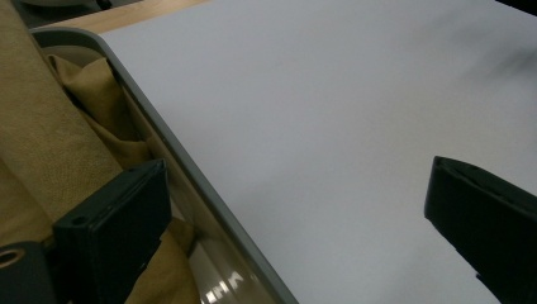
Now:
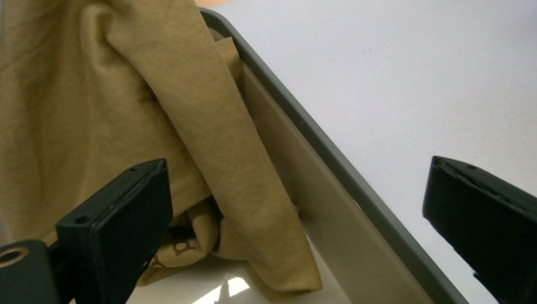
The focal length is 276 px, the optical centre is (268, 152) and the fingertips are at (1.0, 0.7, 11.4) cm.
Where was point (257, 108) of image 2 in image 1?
[142, 128]
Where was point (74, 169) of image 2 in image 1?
out of view
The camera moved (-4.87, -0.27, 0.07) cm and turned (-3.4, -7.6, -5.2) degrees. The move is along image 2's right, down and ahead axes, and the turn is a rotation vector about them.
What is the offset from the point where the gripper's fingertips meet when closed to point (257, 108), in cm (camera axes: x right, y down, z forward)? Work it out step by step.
In image 1: (142, 128)
Lens distortion: small
Corrected for the turn = (142, 128) rotated by (3.4, 7.6, 5.2) degrees = (186, 104)
Parallax in x = 186 − 257 = -71 px
Pixels from centre = 186 − 268 = -82 px
Depth = (focal length × move right − pixels from centre × move ahead) / parallax = (276 × (-4.87) − (-82) × 0.07) / (-71) = (-1344.12 − (-5.74)) / (-71) = -1338.38 / (-71) = 18.9 cm
Right of the camera = (x − centre x) × depth / focal length = (257 − 268) × 18.9 / 276 = -0.8 cm
Down from the camera = (y − centre y) × depth / focal length = (108 − 152) × 18.9 / 276 = -3.0 cm
Offset = (right, down, depth) − fingertips = (-0.8, -3.0, 18.9) − (1.0, 0.7, 11.4) = (-1.8, -3.7, 7.5) cm
Would closing now pinch that exact spot? no
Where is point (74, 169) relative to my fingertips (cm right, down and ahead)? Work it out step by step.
In image 1: out of view, so can't triangulate
Depth by eye ≈ 13.8 cm
Right of the camera = (x − centre x) × depth / focal length = (74 − 268) × 13.8 / 276 = -9.7 cm
Down from the camera = (y − centre y) × depth / focal length = (169 − 152) × 13.8 / 276 = 0.9 cm
Offset = (right, down, depth) − fingertips = (-9.7, 0.9, 13.8) − (1.0, 0.7, 11.4) = (-10.7, 0.2, 2.4) cm
Would closing now pinch that exact spot? no
